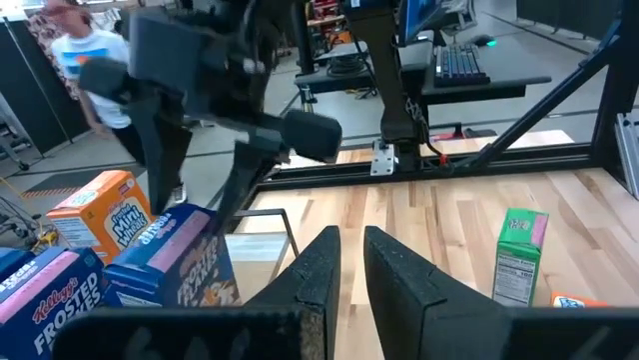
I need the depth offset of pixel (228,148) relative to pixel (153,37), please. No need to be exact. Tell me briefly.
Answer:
Around 324 centimeters deeper.
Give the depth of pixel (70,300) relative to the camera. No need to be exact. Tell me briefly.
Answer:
The camera is 22 centimeters from pixel (70,300).
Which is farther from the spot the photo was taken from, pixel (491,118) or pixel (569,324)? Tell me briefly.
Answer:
It would be pixel (491,118).
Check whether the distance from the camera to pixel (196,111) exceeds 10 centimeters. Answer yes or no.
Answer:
yes
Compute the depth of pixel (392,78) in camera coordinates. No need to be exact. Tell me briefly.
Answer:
I'd say 55 centimeters.
